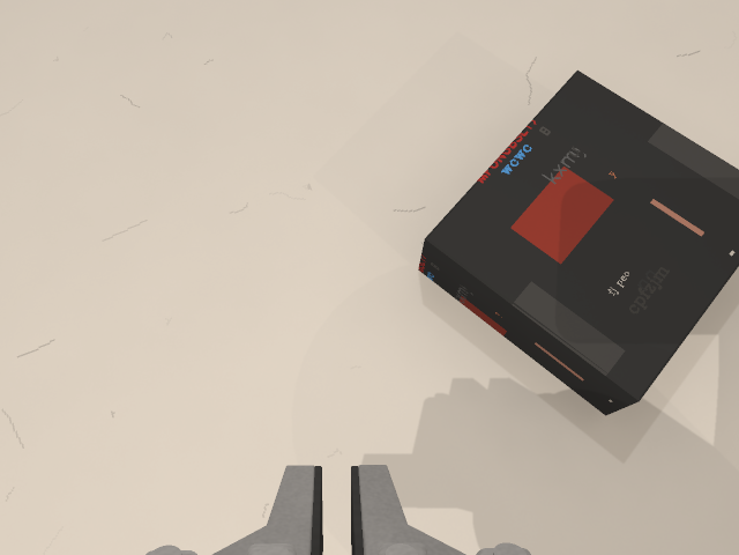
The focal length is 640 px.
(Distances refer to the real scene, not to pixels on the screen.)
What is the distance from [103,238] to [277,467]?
113 mm

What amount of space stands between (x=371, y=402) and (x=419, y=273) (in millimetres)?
52

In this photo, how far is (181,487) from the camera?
21.4cm

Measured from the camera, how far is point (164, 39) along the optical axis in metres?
0.28

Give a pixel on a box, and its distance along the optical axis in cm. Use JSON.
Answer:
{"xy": [598, 241], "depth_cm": 21.3}

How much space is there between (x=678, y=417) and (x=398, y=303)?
4.02 inches

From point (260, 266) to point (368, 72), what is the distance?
9.8 centimetres

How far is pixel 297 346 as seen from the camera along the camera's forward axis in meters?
0.23

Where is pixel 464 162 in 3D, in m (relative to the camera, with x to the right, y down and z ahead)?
(0.038, -0.046, 0.258)

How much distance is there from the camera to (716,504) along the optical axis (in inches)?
8.43

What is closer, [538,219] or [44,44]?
[538,219]

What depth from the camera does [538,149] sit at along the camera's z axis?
22.5cm

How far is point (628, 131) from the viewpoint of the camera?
22.8cm

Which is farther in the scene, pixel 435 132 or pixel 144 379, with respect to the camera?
pixel 435 132

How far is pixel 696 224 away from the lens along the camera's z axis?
0.21 metres

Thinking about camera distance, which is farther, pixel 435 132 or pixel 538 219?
pixel 435 132

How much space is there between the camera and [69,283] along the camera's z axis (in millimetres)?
240

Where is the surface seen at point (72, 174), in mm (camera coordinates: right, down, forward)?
(-122, -42, 256)
